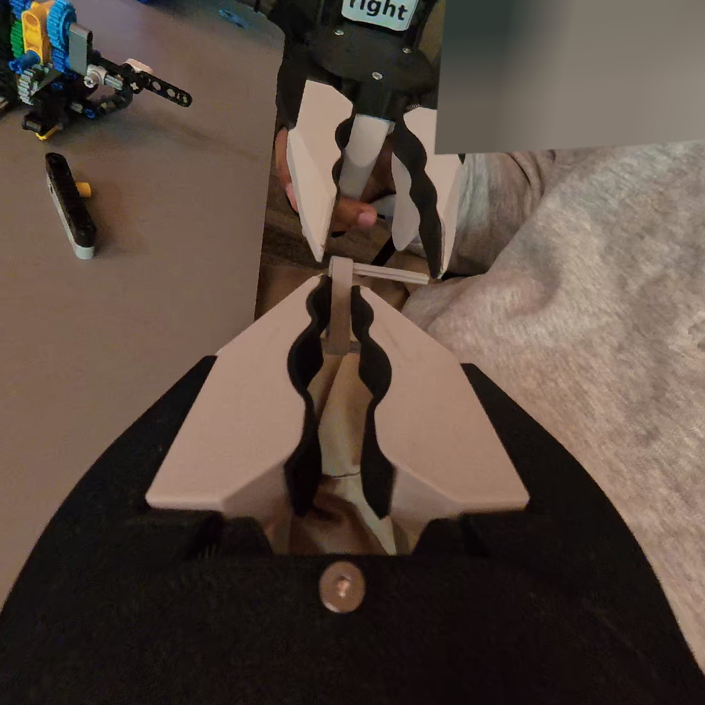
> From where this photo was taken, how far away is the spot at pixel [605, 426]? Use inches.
6.9 inches.
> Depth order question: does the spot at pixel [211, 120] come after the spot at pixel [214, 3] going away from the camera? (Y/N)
N.
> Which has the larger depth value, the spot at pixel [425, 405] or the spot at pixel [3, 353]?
The spot at pixel [3, 353].
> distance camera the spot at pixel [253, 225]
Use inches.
9.6 inches.
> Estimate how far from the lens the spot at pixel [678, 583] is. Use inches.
5.5 inches.
